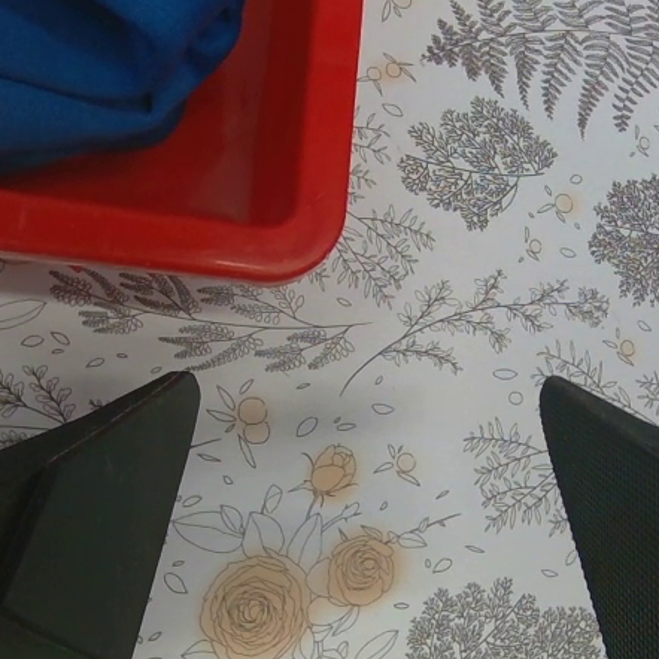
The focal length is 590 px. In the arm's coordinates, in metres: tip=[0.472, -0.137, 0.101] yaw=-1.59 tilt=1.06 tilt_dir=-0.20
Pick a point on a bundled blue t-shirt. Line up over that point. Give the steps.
Bundled blue t-shirt: at (45, 58)
Where the gripper would land: (303, 394)
Error right in the image ≈ -0.083 m
Error up in the image ≈ 0.084 m
Image right, in the arm's axes = (cos(yaw), sin(yaw)) = (cos(-1.59), sin(-1.59)) = (-0.019, -1.000)
Image up, in the arm's axes = (-sin(yaw), cos(yaw)) = (1.000, -0.019)
Move = error right × image right + error up × image up = -0.083 × (-0.019, -1.000) + 0.084 × (1.000, -0.019) = (0.086, 0.081) m
Goal = tip + move = (0.472, -0.137) + (0.086, 0.081) = (0.558, -0.056) m
Length of the move = √(0.086² + 0.081²) = 0.118 m
Lined up before moving (within 0.02 m)? 0.118 ≥ 0.02, so no
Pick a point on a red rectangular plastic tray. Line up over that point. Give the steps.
Red rectangular plastic tray: at (240, 197)
Where the gripper would land: (303, 394)
Error right in the image ≈ -0.026 m
Error up in the image ≈ 0.074 m
Image right, in the arm's axes = (cos(yaw), sin(yaw)) = (cos(-1.59), sin(-1.59)) = (-0.019, -1.000)
Image up, in the arm's axes = (-sin(yaw), cos(yaw)) = (1.000, -0.019)
Move = error right × image right + error up × image up = -0.026 × (-0.019, -1.000) + 0.074 × (1.000, -0.019) = (0.074, 0.025) m
Goal = tip + move = (0.472, -0.137) + (0.074, 0.025) = (0.546, -0.112) m
Length of the move = √(0.074² + 0.025²) = 0.078 m
Lined up before moving (within 0.02 m)? 0.078 ≥ 0.02, so no
